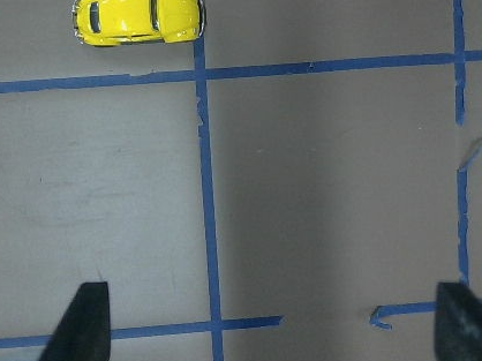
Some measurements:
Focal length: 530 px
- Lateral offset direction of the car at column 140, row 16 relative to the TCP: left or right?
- Left
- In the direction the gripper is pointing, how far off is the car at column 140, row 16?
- 29.5 cm
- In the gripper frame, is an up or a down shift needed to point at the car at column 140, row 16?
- Up
